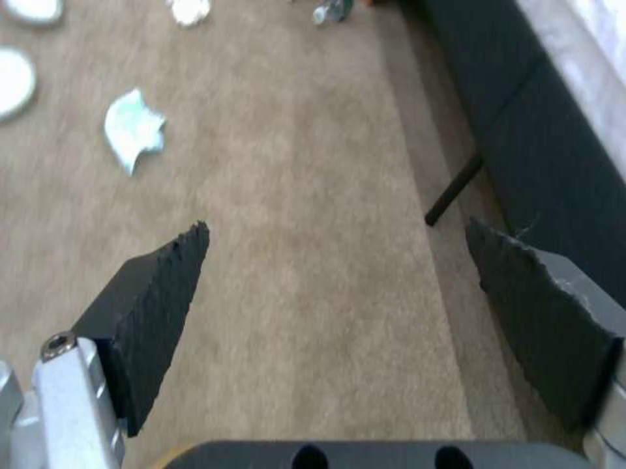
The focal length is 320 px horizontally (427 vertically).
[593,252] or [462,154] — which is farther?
[462,154]

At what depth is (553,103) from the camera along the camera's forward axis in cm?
49.2

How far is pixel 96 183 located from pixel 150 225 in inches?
3.97

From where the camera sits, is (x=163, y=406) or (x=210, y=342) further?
(x=210, y=342)

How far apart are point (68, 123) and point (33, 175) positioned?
3.65 inches

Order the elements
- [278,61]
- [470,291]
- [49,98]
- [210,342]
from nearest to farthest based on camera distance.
[210,342], [49,98], [470,291], [278,61]

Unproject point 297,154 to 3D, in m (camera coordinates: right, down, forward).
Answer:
(-0.035, -0.129, 0.690)

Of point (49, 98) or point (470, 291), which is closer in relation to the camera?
point (49, 98)

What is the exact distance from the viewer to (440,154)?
0.876 metres

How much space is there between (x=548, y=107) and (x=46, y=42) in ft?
2.890

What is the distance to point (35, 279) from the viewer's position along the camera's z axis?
0.428 metres

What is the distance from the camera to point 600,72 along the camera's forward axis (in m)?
0.420

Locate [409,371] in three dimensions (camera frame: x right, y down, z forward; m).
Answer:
(0.172, 0.186, 0.567)

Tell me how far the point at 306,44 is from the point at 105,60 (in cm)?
48.4

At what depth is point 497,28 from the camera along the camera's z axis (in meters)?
0.608

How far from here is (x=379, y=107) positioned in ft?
2.846

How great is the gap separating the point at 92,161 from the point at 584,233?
0.764 m

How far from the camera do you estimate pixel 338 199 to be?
67.8cm

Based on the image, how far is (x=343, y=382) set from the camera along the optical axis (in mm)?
517

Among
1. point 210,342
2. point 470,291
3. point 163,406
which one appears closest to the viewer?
point 163,406

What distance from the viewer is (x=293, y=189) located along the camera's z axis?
25.49 inches

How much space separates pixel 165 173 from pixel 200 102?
159 mm

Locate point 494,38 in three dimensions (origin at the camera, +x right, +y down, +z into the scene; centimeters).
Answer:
(35.1, -28.4, 61.4)
